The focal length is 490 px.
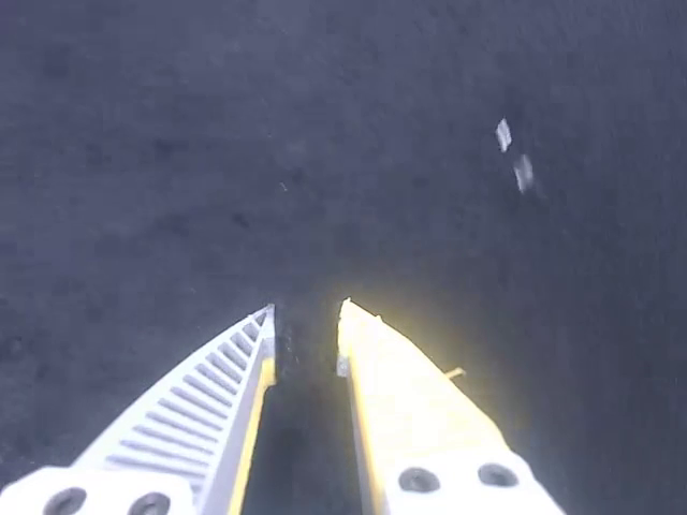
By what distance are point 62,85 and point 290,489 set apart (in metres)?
0.145

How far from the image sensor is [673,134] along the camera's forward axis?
221mm

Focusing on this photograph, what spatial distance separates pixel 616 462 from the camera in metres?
0.184

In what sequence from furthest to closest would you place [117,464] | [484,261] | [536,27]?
[536,27], [484,261], [117,464]

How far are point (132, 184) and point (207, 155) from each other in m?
0.026

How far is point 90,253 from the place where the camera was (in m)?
0.149

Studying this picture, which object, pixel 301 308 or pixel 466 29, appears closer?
pixel 301 308

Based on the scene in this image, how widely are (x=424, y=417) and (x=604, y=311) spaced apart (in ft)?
0.457

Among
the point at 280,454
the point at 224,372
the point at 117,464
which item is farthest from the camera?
the point at 280,454

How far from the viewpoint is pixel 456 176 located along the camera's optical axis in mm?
187

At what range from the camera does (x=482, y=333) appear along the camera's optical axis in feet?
0.584

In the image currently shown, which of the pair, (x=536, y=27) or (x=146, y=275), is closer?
(x=146, y=275)

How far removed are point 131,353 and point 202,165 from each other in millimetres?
63

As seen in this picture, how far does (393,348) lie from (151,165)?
0.099 m

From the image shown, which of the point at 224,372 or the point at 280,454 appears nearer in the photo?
the point at 224,372

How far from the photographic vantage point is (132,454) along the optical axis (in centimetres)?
8.1

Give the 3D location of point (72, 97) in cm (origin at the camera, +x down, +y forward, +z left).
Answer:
(-4.9, 15.6, 8.2)

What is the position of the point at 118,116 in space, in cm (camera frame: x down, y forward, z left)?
(-4.3, 15.9, 6.9)

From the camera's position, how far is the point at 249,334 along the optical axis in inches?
4.84

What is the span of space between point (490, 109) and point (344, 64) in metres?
0.062

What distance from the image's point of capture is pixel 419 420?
8.9cm

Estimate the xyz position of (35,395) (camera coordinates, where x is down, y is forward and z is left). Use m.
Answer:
(0.041, 0.139, 0.084)

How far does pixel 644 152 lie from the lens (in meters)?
0.215
